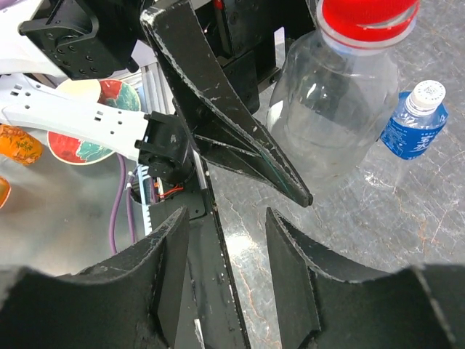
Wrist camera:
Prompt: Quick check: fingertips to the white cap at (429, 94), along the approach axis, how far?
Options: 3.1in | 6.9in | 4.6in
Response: 6.9in

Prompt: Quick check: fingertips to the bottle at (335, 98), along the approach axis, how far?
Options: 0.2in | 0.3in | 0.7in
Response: 0.7in

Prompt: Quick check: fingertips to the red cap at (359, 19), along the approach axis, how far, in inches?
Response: 0.4in

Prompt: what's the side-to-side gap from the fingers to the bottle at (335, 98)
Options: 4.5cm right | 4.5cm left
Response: 4.5cm right

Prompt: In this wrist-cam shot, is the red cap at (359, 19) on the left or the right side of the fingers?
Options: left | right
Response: right

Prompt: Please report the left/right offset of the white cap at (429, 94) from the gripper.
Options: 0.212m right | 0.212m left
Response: 0.212m right

